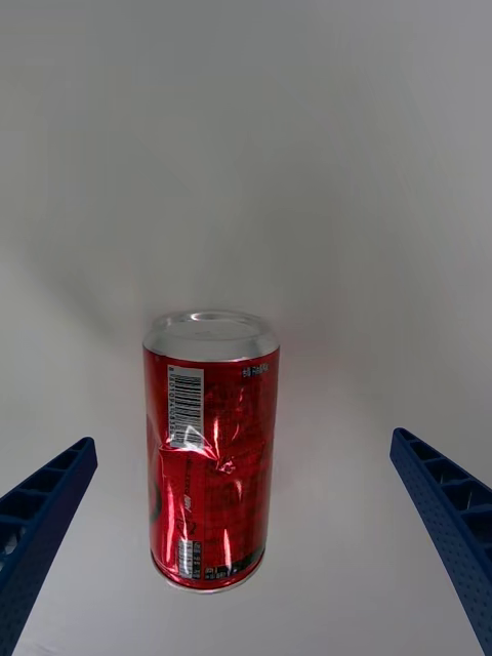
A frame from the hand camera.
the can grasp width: 48 millimetres.
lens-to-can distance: 134 millimetres.
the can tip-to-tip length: 113 millimetres.
